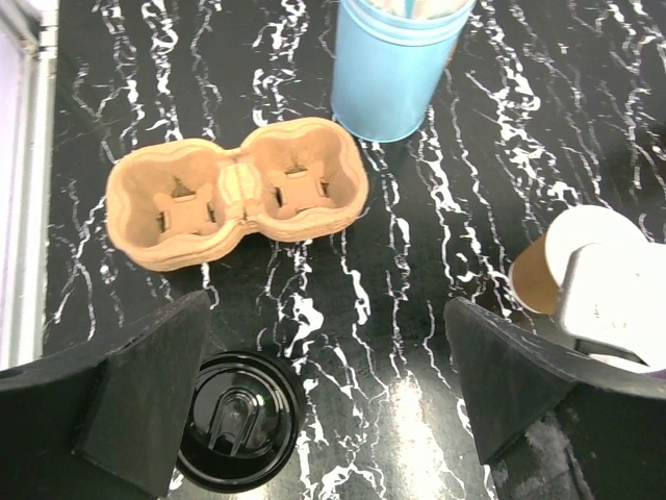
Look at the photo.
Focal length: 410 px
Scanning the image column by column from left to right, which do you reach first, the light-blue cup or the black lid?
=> the black lid
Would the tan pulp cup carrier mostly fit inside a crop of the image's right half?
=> no
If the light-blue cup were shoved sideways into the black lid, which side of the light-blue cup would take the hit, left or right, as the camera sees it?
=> left
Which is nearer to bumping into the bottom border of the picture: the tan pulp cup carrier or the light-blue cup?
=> the tan pulp cup carrier
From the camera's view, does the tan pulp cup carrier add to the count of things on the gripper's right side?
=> no
